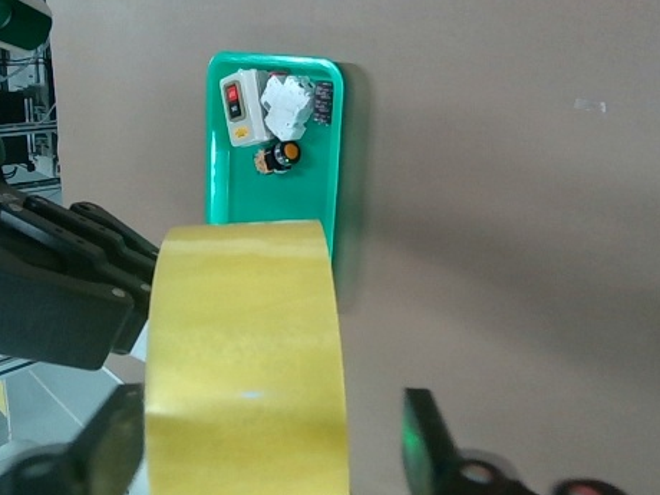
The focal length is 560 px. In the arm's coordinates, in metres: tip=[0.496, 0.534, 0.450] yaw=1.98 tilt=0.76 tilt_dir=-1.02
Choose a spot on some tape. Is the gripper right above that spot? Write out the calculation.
Tape: pixel (247, 435)
Spot straight below the gripper: (277, 409)
Error right in the picture: about 0.014 m, ignoring height (the point only appears left of the landing spot because of the viewpoint)
Error up in the picture: about 0.009 m, ignoring height (the point only appears below the landing spot because of the viewpoint)
Picture right, in the arm's axes = (cos(yaw), sin(yaw)) = (cos(1.98), sin(1.98)) = (-0.398, 0.917)
Picture up, in the arm's axes = (-sin(yaw), cos(yaw)) = (-0.917, -0.398)
Move = error right * picture right + error up * picture up = 0.014 * (-0.398, 0.917) + 0.009 * (-0.917, -0.398) = (-0.014, 0.009) m
Target = tip + move = (0.496, 0.534) + (-0.014, 0.009) = (0.482, 0.543) m
Length of the move = sqrt((-0.014)^2 + 0.009^2) = 0.017 m
Lined up (within 0.02 m)? 0.017 < 0.02, so yes
